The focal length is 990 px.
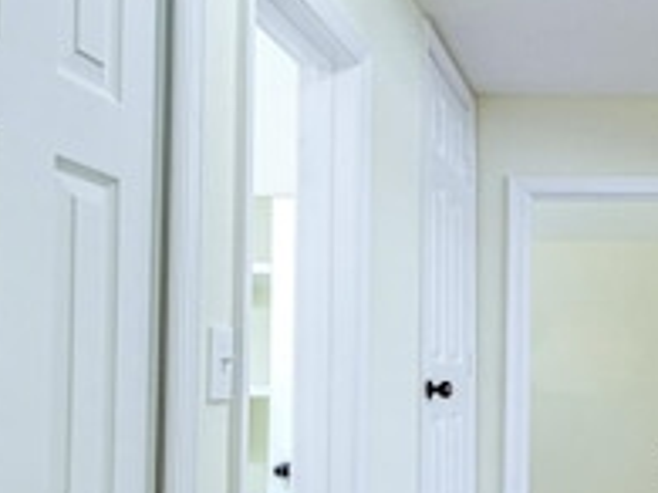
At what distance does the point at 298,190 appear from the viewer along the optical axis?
2.38 meters

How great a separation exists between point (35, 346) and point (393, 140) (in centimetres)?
159

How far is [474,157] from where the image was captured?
3797 mm

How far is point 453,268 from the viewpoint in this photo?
339cm

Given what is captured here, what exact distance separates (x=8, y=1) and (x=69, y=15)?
0.12 meters

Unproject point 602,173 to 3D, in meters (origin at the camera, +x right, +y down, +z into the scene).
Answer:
(1.02, -0.29, 3.69)

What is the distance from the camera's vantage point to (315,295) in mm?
2309

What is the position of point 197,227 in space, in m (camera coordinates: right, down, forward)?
(-0.18, -0.02, 1.59)

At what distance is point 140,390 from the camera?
4.75ft

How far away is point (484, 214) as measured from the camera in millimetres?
3798

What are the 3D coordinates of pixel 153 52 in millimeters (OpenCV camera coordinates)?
(-220, -260, 1544)

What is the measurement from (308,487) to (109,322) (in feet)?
3.15

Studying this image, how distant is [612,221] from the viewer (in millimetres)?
6713

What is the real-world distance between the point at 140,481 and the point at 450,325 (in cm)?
200

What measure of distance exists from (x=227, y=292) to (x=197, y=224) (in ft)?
0.58

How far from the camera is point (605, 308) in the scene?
7.47m

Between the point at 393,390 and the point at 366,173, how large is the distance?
0.60 metres

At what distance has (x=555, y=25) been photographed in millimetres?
3087
